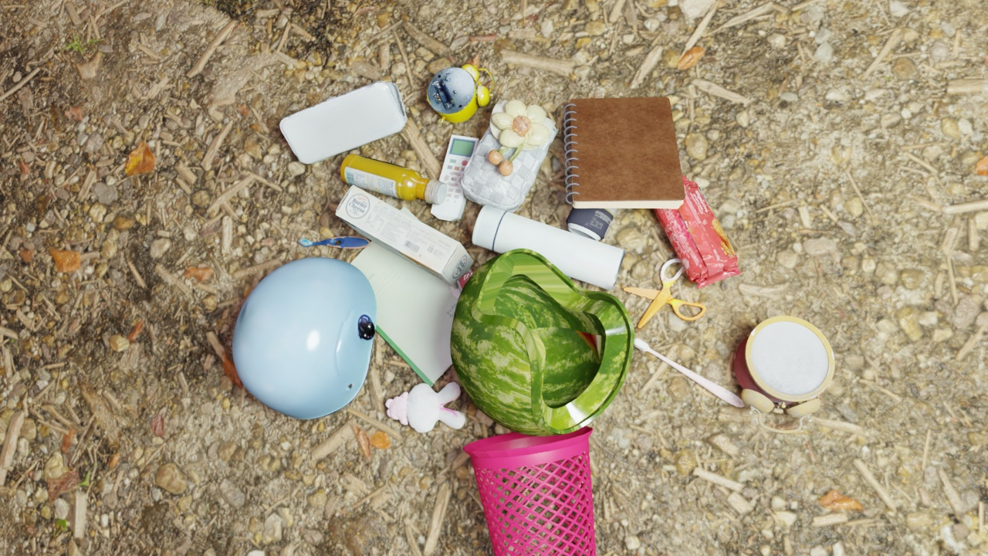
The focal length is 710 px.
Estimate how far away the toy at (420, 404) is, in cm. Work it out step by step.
Edges: (385, 404), (459, 396)
Physical size across the view ~ 11.6 cm
Size in pixels = sqrt((459 - 385)**2 + (404 - 396)**2) = 74 px
Distance = focal length * physical size / size in pixels = 710 * 11.6 / 74 = 111.3 cm
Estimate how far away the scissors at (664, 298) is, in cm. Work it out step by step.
Edges: (623, 290), (678, 259)
Physical size across the view ~ 9.6 cm
Size in pixels = sqrt((678 - 623)**2 + (290 - 259)**2) = 63 px
Distance = focal length * physical size / size in pixels = 710 * 9.6 / 63 = 108.2 cm
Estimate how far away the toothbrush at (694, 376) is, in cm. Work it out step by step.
Edges: (633, 341), (743, 406)
Physical size across the view ~ 18.8 cm
Size in pixels = sqrt((743 - 633)**2 + (406 - 341)**2) = 128 px
Distance = focal length * physical size / size in pixels = 710 * 18.8 / 128 = 104.3 cm
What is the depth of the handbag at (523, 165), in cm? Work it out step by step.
Edges: (532, 105), (485, 205)
Physical size across the view ~ 17.5 cm
Size in pixels = sqrt((532 - 485)**2 + (205 - 105)**2) = 110 px
Distance = focal length * physical size / size in pixels = 710 * 17.5 / 110 = 113.0 cm
